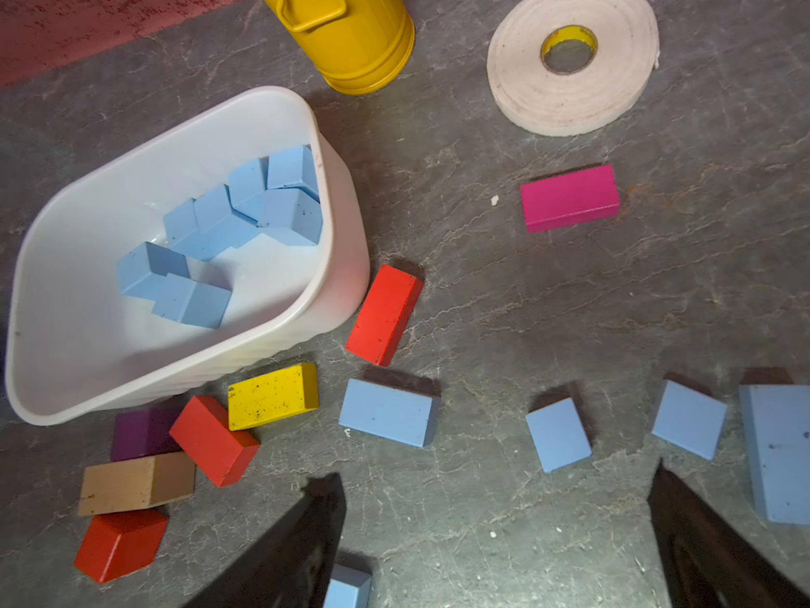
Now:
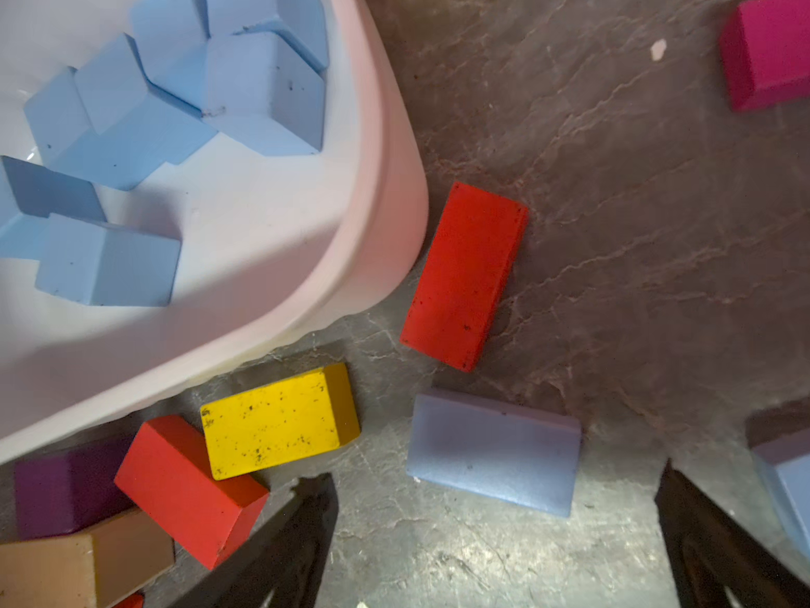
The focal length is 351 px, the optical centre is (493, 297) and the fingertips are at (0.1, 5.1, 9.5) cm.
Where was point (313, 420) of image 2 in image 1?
[292, 393]
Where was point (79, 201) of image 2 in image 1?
[178, 266]
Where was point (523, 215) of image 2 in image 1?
[419, 281]
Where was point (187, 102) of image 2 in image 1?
[252, 219]
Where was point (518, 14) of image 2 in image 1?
[428, 178]
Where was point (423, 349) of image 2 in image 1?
[357, 353]
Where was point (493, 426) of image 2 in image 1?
[387, 396]
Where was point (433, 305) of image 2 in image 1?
[364, 328]
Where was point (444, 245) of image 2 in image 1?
[373, 296]
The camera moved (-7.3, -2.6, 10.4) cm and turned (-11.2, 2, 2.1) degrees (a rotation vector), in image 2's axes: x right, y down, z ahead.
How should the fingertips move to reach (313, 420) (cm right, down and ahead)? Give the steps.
In image 1: (292, 393)
Lens distortion: small
With the camera's turn undone = (292, 393) rotated by (11.2, -2, -2.1) degrees = (285, 331)
Parallax in y = 331 − 420 = -89 px
Pixels from centre = 331 − 297 = 34 px
Depth = (focal length × move down − pixels from centre × move ahead) / parallax = (351 × (-2.6) − 34 × 10.4) / (-89) = (-912.6 − 353.6) / (-89) = -1266.2 / (-89) = 14.2 cm
Right of the camera ≈ -7.2 cm
Down from the camera ≈ 4.7 cm
Offset = (right, down, depth) − fingertips = (-7.2, 4.7, 14.2) − (0.1, 5.1, 9.5) = (-7.3, -0.4, 4.7) cm
Is that point where the fingertips would close? no
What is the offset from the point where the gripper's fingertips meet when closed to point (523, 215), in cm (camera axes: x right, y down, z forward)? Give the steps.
In image 1: (419, 281)
Lens distortion: small
With the camera's turn undone = (419, 281) rotated by (11.2, -2, -2.1) degrees = (402, 213)
Parallax in x = 402 − 523 = -121 px
Pixels from centre = 402 − 493 = -91 px
Depth = (focal length × move right − pixels from centre × move ahead) / parallax = (351 × (-7.3) − (-91) × 10.4) / (-121) = (-2562.3 − (-946.4)) / (-121) = -1615.9 / (-121) = 13.4 cm
Right of the camera ≈ 1.1 cm
Down from the camera ≈ -2.9 cm
Offset = (right, down, depth) − fingertips = (1.1, -2.9, 13.4) − (0.1, 5.1, 9.5) = (1.0, -8.0, 3.9) cm
Is that point where the fingertips would close? no
